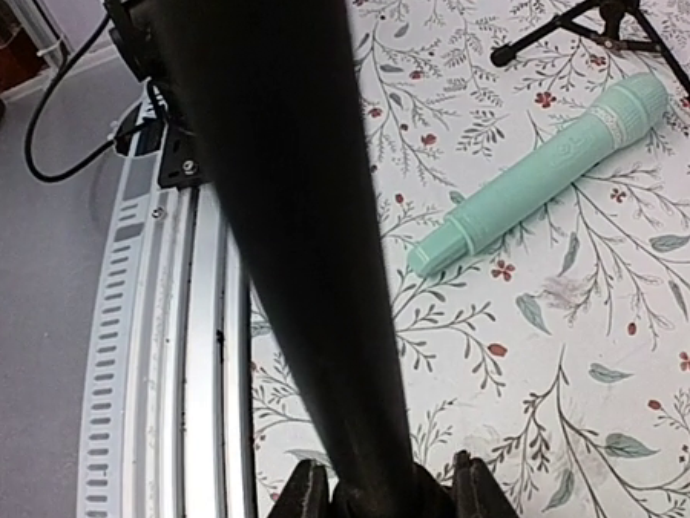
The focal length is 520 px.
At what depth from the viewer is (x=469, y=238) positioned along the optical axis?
31.2cm

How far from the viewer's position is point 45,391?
1.162ft

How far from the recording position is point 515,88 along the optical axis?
1.323ft

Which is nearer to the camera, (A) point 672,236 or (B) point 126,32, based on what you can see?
(A) point 672,236

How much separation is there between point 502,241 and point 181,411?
23.9 centimetres

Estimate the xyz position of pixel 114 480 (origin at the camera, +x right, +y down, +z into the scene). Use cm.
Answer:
(-15.5, 14.9, 30.6)

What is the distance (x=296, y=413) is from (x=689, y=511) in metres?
0.235

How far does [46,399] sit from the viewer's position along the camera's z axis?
0.351 meters

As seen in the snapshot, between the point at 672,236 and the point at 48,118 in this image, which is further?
the point at 48,118

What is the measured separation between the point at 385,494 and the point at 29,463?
0.374 metres

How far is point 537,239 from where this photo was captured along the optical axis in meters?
0.328

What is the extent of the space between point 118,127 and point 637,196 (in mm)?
483

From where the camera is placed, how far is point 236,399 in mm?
321

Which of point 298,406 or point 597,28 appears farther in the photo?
point 597,28

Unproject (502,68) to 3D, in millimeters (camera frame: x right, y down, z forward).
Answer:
(136, -165, 419)

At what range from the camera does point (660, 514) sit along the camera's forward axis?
0.734 ft

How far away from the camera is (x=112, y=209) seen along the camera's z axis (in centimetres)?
43.6

